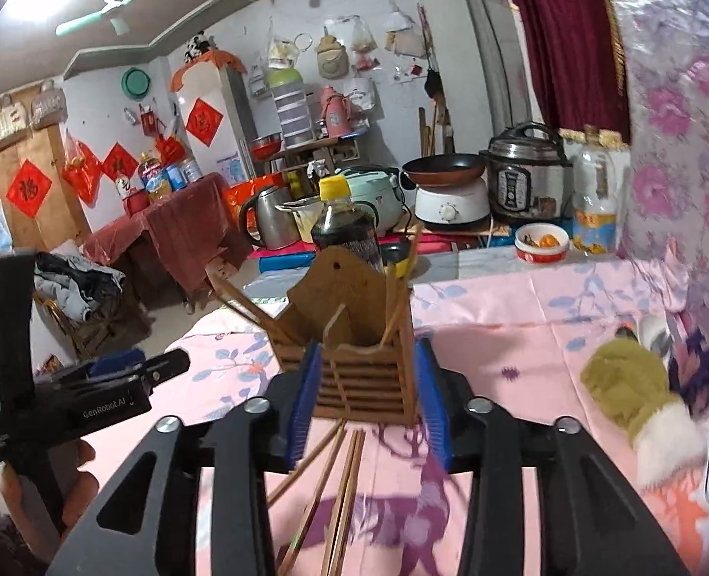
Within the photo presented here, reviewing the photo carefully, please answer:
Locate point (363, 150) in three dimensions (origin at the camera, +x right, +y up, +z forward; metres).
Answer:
(0.056, 1.006, 2.060)

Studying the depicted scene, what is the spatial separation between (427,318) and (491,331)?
0.354 ft

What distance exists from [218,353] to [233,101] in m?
2.28

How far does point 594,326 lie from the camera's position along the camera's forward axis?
1.134 ft

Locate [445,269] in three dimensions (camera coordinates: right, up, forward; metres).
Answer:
(0.205, 0.042, 0.657)

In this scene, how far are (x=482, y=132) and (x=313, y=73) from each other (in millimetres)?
1374

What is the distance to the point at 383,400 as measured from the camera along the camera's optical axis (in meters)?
0.31

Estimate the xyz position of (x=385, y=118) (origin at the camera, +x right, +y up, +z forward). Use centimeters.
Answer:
(23.0, 130.2, 205.6)

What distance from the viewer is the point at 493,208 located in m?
0.79

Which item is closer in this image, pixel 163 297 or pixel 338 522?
pixel 338 522

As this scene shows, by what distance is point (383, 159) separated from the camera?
2.25 m

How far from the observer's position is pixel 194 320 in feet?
5.73

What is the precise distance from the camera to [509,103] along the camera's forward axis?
4.970 feet

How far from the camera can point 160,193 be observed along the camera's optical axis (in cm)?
149.5

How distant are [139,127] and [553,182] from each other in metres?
3.18

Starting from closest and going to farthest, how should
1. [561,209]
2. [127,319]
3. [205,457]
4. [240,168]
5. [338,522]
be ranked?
[205,457] → [338,522] → [561,209] → [127,319] → [240,168]

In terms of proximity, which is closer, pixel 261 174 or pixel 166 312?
pixel 166 312

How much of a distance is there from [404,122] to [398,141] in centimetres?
16.4

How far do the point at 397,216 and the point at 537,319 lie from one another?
589 mm

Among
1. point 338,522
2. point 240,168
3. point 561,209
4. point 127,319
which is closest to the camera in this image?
point 338,522

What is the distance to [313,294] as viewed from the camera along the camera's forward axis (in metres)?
0.34

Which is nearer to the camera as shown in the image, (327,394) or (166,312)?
(327,394)

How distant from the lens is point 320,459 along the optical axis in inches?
11.70
